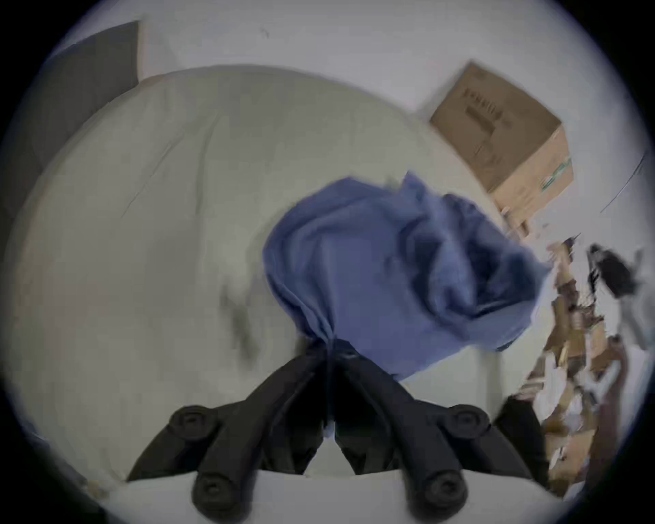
What depth does the camera see the surface at (285,161) at? A rough figure will do.
0.24m.
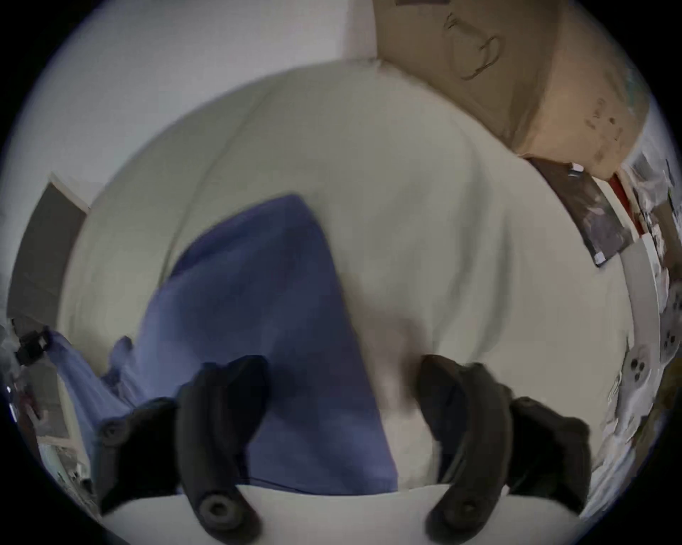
What depth does the camera see the surface at (463,318) at? A rough figure will do.
0.09m.
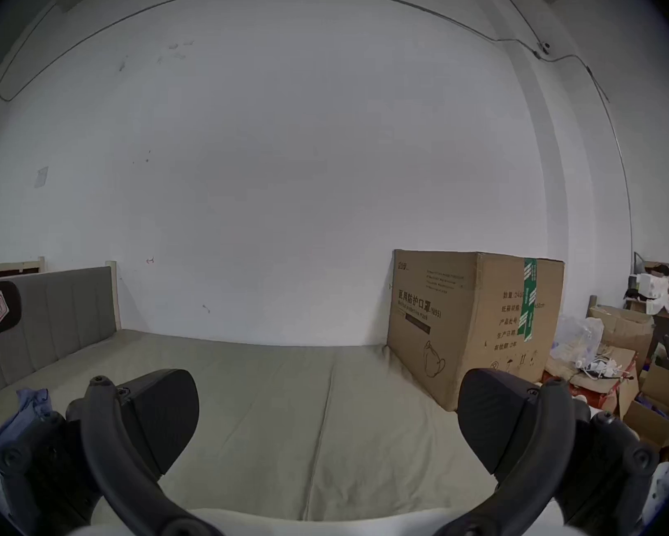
What depth does the camera see the surface at (339,136) at? A rough figure will do.
1.05m.
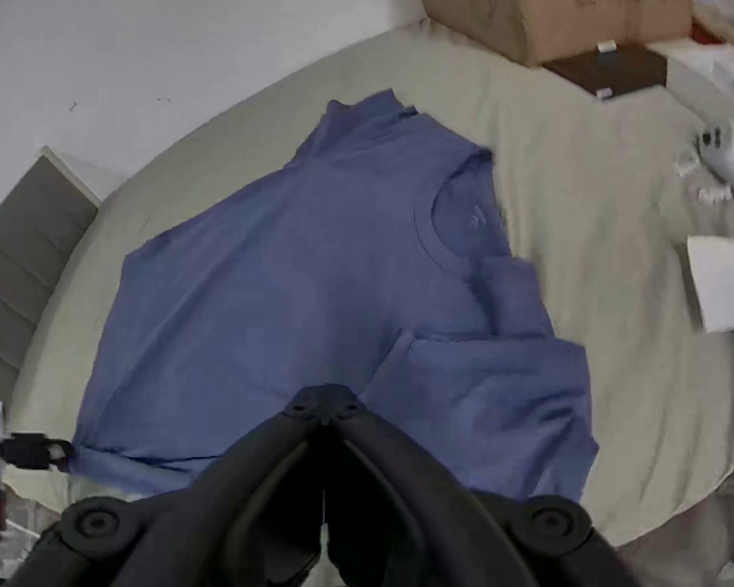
What depth does the camera see the surface at (105,353) at? A rough figure will do.
0.43m.
